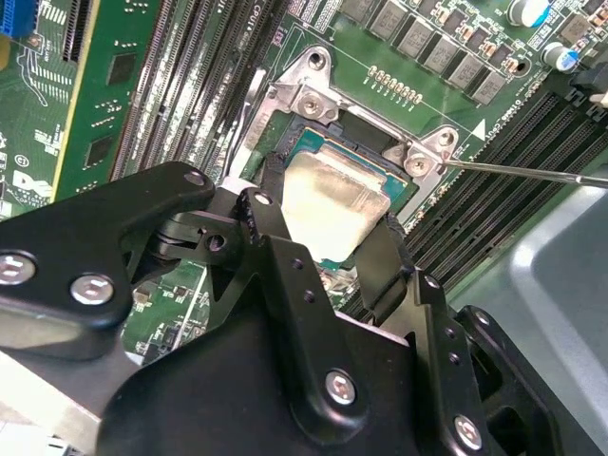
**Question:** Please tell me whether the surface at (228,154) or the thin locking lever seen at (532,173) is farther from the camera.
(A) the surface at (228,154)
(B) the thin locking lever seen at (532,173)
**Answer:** A

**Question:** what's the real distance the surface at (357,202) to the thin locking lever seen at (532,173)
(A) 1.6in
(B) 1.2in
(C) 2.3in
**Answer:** C

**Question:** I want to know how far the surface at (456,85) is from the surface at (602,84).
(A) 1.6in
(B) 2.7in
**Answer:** A

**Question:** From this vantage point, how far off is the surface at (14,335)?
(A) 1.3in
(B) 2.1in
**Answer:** B

